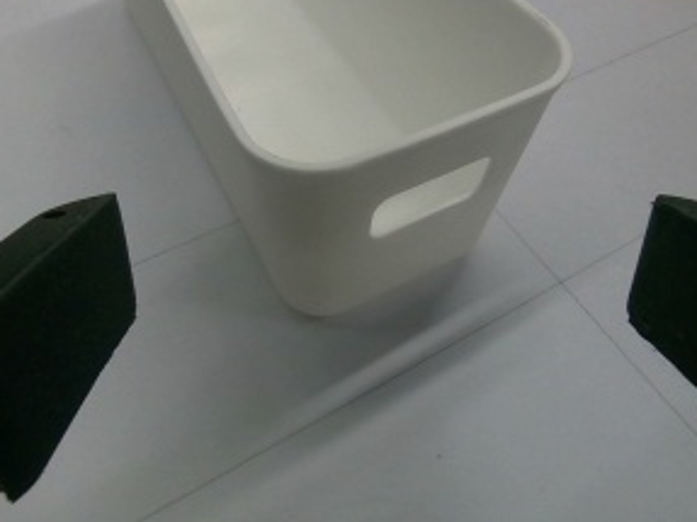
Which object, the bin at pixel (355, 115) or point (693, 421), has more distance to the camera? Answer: The bin at pixel (355, 115) is farther.
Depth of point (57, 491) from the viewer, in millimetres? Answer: About 170 mm from the camera.
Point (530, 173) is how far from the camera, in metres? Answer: Around 0.245 m.
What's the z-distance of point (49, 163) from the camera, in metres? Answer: Roughly 0.245 m from the viewpoint.
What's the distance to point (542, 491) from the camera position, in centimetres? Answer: Somewhere near 17.2 cm.
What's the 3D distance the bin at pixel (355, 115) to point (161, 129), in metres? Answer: Just about 0.096 m.
